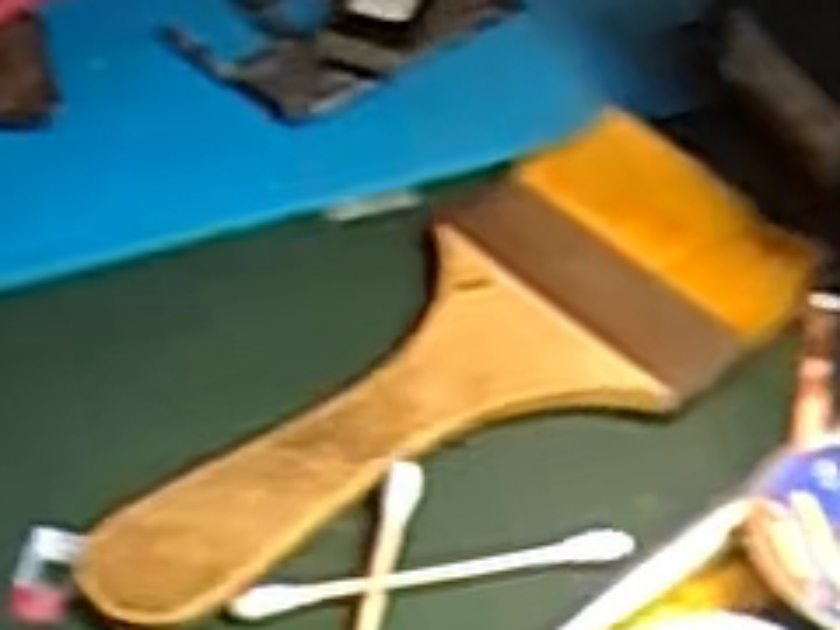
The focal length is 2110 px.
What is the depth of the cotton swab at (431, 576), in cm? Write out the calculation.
Edge pixels: (227, 609), (635, 540)
Actual size across the view ≈ 7.2 cm
Size in the image = √((635 - 227)² + (609 - 540)²) = 414 px
Depth = focal length · actual size / size in the image = 2110 · 7.2 / 414 = 36.7 cm
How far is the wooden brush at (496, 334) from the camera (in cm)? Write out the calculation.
Edge pixels: (74, 590), (761, 213)
Actual size across the view ≈ 14.7 cm
Size in the image = √((761 - 74)² + (590 - 213)²) = 784 px
Depth = focal length · actual size / size in the image = 2110 · 14.7 / 784 = 39.6 cm
